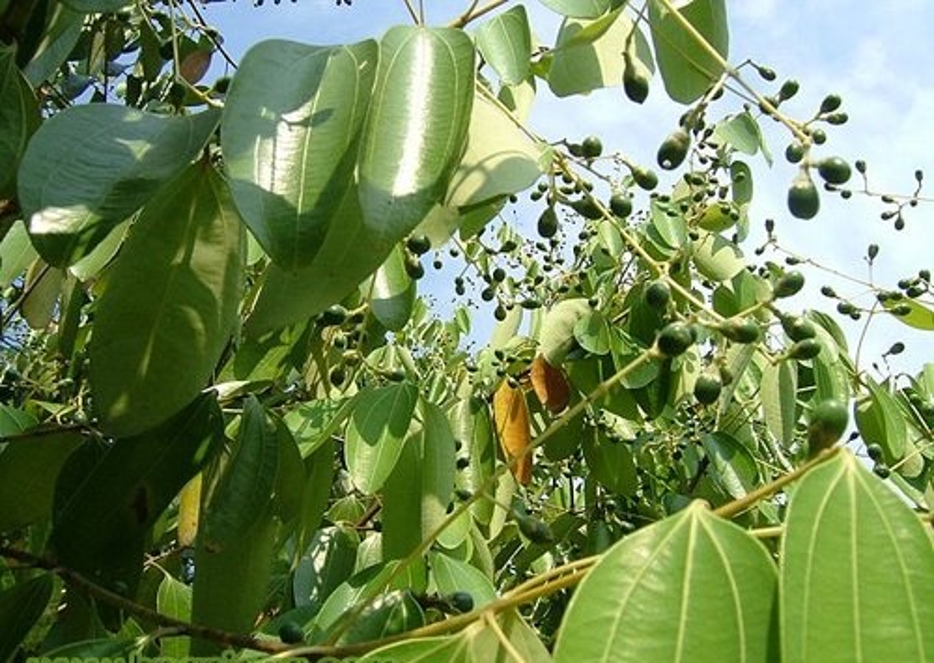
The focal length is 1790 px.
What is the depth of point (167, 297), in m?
0.809
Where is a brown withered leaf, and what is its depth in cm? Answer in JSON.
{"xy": [514, 428], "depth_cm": 127.4}
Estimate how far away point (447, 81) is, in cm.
76.7
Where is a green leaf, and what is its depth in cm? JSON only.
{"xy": [167, 305], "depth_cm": 80.7}
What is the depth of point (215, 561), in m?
0.894
